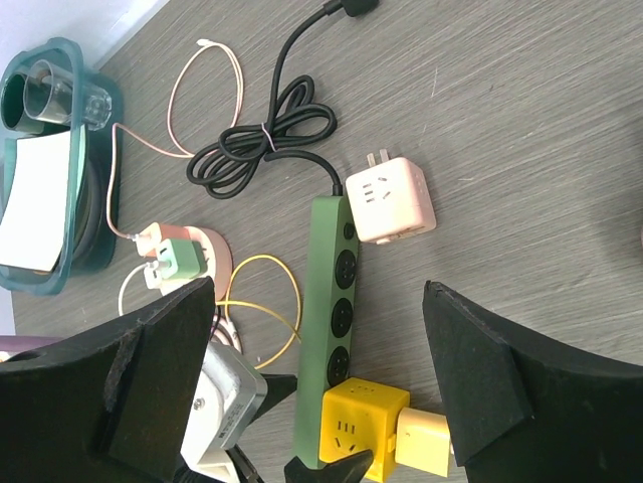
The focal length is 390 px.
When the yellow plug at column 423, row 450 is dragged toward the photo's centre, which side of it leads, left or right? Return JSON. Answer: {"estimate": "left"}
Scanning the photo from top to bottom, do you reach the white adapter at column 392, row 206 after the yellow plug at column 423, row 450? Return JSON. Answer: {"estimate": "no"}
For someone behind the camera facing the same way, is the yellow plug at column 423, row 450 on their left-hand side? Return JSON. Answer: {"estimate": "no"}
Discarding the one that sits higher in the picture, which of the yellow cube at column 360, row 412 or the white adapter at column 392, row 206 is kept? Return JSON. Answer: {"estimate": "the yellow cube"}
